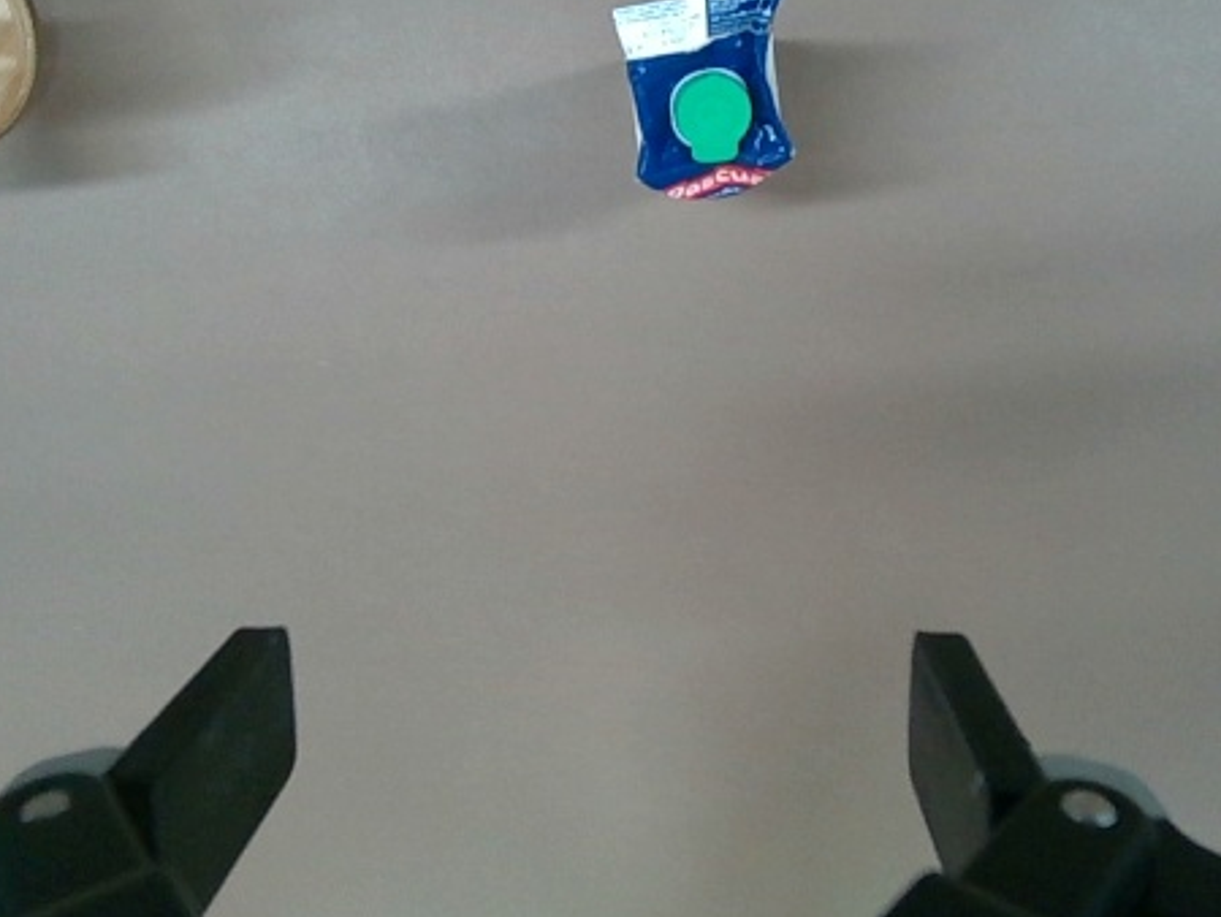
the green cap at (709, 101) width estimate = 0.03m.
